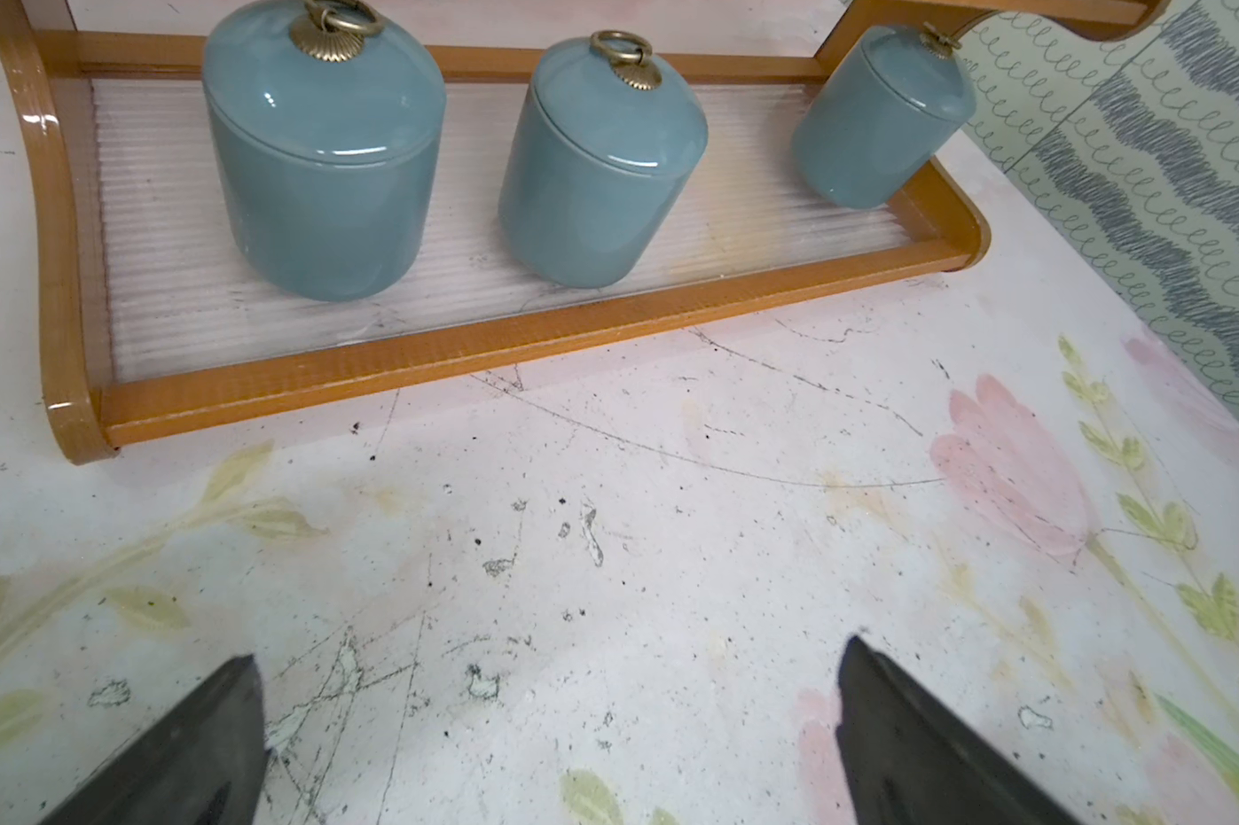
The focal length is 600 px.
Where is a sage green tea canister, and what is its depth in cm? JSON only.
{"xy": [322, 85], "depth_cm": 18.1}
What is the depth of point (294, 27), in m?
0.182
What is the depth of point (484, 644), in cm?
21.4
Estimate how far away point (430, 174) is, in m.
0.217
